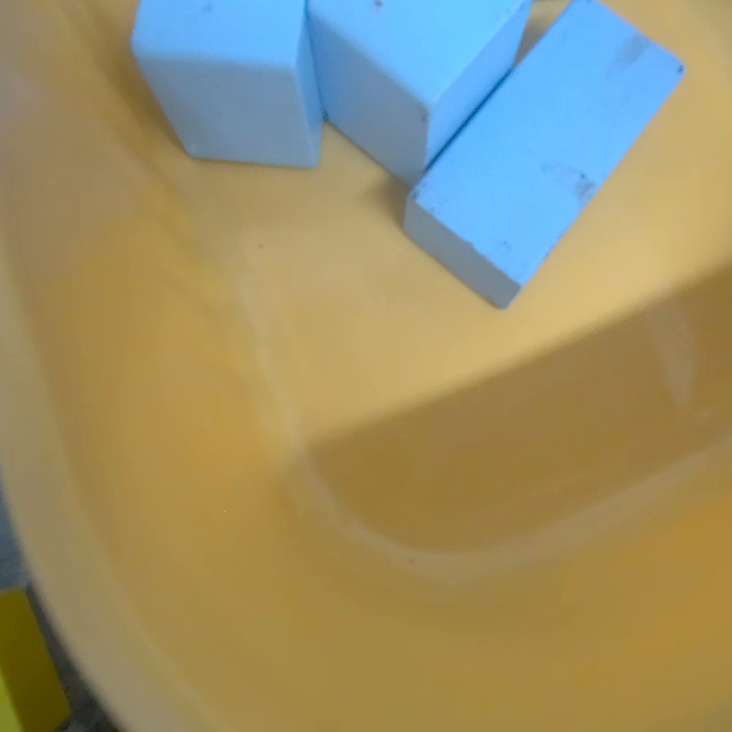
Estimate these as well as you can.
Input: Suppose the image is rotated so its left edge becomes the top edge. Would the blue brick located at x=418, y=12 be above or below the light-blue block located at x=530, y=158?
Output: Above
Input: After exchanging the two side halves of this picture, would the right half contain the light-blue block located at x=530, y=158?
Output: No
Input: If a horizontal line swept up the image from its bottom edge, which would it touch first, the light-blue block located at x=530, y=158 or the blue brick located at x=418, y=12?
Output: The light-blue block
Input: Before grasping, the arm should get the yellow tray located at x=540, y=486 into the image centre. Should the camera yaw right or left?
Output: Right
